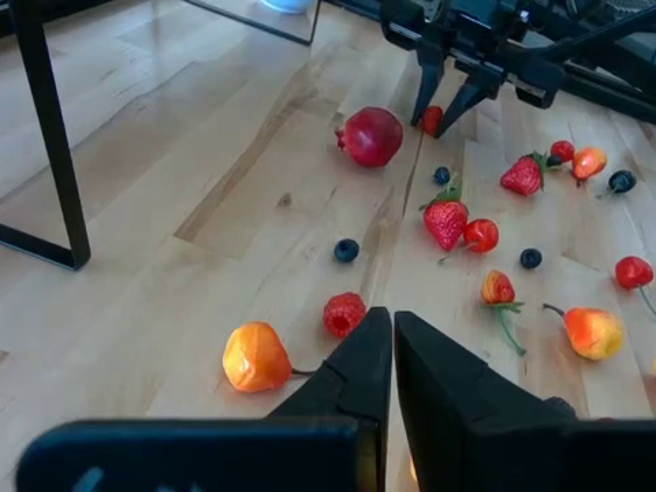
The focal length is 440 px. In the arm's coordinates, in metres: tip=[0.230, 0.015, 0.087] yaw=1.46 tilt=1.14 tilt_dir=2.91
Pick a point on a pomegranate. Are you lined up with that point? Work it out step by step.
Pomegranate: at (371, 135)
Spot straight below the gripper: (305, 486)
Gap right in the picture: about 0.028 m
Gap up in the picture: about 0.256 m
Picture right, in the arm's axes = (cos(yaw), sin(yaw)) = (cos(1.46), sin(1.46)) = (0.111, 0.994)
Picture up, in the arm's axes = (-sin(yaw), cos(yaw)) = (-0.994, 0.111)
Move = gap right * picture right + gap up * picture up = 0.028 * (0.111, 0.994) + 0.256 * (-0.994, 0.111) = (-0.251, 0.056) m
New position = tip + move = (0.230, 0.015) + (-0.251, 0.056) = (-0.021, 0.071) m
Length of the move = sqrt((-0.251)^2 + 0.056^2) = 0.257 m
Lined up (within 0.02 m)? 0.257 >= 0.02, so no
